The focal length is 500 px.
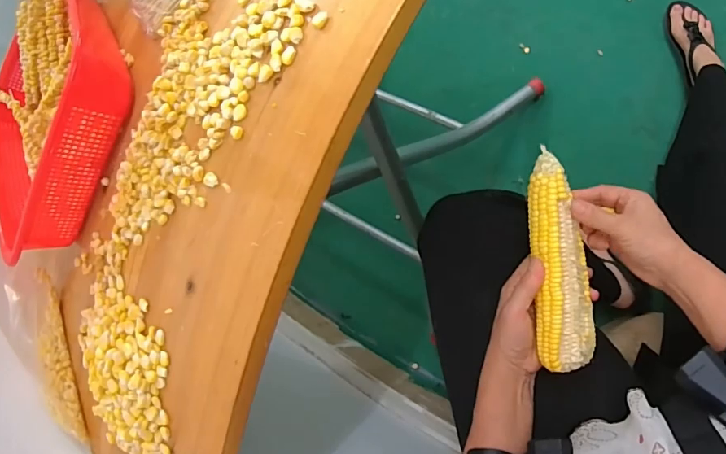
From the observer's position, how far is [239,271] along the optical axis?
32.9 centimetres

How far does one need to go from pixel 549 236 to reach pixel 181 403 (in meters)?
0.337

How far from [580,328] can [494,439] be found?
0.126m

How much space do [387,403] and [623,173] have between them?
2.062 ft

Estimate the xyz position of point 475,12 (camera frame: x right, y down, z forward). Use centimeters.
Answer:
(22.6, -47.9, 102.8)

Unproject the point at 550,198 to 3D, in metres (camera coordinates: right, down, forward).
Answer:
(0.159, -0.025, 0.405)

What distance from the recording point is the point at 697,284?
1.076ft

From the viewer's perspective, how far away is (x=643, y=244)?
36.5 centimetres

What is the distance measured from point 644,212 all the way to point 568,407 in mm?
207

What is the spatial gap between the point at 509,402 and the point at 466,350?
116 mm

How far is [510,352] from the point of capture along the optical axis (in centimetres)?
41.5

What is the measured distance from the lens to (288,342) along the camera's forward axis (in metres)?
0.941

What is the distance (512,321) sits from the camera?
1.341 ft

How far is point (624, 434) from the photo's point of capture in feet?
1.129

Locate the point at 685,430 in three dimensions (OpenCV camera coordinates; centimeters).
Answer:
(22.7, 16.0, 29.5)

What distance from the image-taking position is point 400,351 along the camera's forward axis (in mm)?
1054

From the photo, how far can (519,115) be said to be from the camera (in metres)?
0.974
